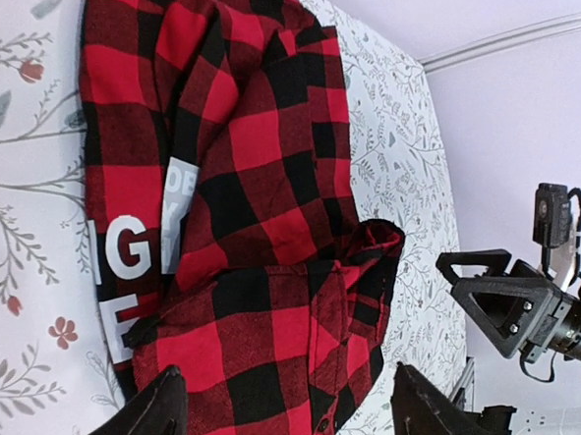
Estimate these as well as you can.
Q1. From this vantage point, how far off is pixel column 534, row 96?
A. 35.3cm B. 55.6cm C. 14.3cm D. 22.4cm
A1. B

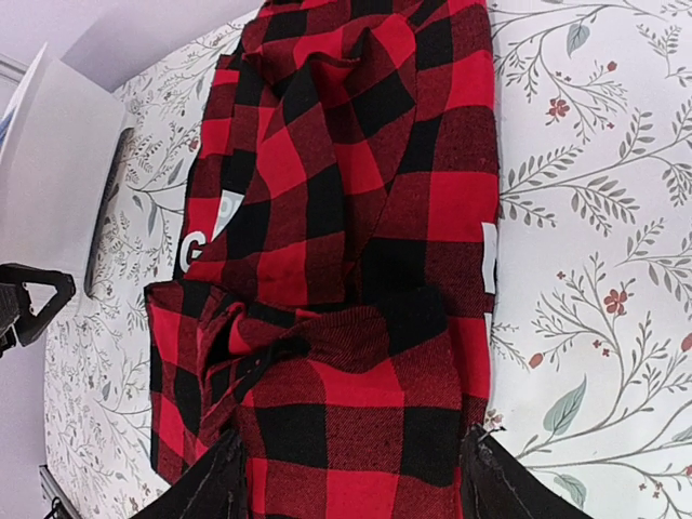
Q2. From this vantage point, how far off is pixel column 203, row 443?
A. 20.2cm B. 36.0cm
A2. A

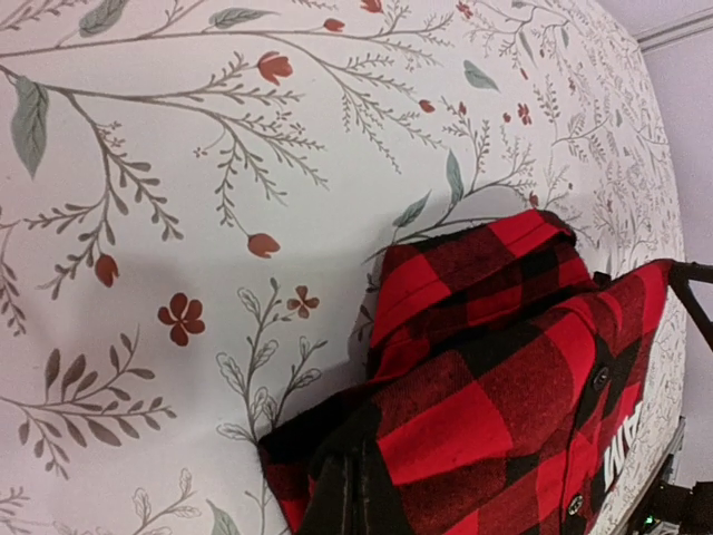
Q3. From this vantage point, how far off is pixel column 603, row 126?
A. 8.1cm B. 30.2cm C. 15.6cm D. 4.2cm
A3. B

